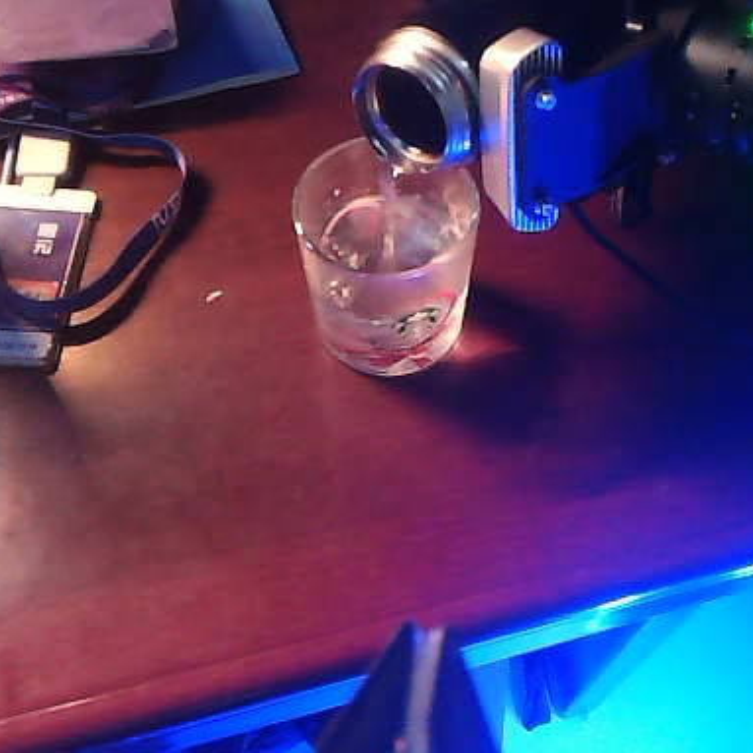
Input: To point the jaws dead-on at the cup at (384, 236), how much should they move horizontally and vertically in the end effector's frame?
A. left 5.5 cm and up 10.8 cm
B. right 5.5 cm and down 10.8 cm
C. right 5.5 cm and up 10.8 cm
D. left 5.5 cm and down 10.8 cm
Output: D
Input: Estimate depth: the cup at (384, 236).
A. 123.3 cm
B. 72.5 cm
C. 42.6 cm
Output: C
